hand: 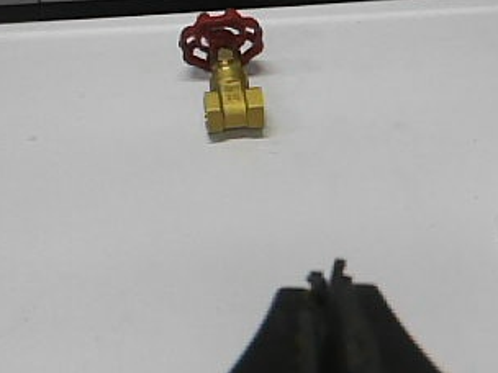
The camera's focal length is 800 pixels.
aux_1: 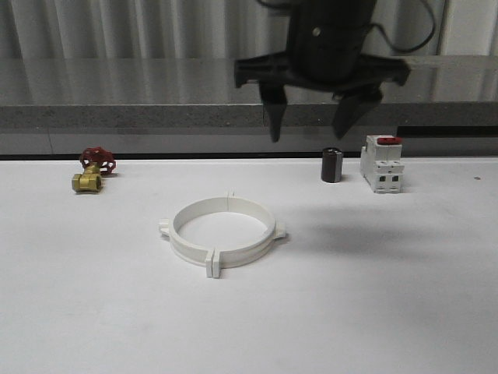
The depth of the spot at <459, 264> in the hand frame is 40.7cm.
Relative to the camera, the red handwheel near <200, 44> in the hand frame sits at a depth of 50.2cm.
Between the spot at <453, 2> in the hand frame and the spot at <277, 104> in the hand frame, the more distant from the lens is the spot at <453, 2> in the hand frame.
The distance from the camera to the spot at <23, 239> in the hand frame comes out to 42.4cm.
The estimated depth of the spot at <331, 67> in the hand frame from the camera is 52.0cm.
